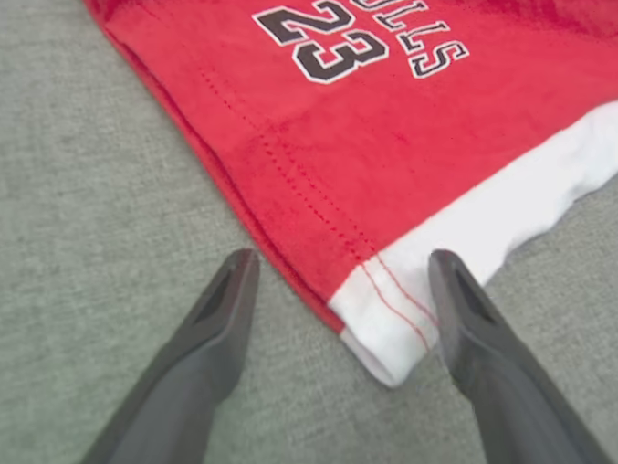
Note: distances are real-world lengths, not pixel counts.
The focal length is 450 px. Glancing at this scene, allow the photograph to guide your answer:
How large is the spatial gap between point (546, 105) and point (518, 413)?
0.124 m

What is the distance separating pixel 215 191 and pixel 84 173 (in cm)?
3.2

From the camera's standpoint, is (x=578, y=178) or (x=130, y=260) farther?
(x=578, y=178)

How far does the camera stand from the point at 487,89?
148 mm

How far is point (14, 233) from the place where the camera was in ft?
0.356

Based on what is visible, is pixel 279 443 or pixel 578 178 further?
pixel 578 178

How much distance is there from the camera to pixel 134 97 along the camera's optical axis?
13.0cm

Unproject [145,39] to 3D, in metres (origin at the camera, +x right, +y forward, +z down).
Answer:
(-0.047, 0.134, -0.056)

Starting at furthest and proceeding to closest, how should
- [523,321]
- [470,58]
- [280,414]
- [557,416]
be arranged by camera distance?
[470,58] > [523,321] > [280,414] > [557,416]

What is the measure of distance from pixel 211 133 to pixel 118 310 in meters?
0.049

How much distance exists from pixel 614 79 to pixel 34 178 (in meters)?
0.195

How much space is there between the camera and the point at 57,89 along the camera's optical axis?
12.5 centimetres

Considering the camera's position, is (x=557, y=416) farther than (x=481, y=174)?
No

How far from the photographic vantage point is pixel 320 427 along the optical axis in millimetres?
101

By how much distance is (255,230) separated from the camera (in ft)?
0.383

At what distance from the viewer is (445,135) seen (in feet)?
0.446

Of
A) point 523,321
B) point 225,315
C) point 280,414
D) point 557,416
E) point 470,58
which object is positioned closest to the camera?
point 557,416

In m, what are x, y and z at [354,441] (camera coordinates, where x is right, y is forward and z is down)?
(0.010, 0.101, 0.047)

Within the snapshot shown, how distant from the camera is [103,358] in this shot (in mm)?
98

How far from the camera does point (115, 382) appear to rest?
0.096 metres

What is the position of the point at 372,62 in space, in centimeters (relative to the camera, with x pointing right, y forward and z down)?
(2.1, 14.6, -5.6)

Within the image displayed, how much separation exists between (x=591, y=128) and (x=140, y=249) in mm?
149

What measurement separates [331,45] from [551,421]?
0.416ft
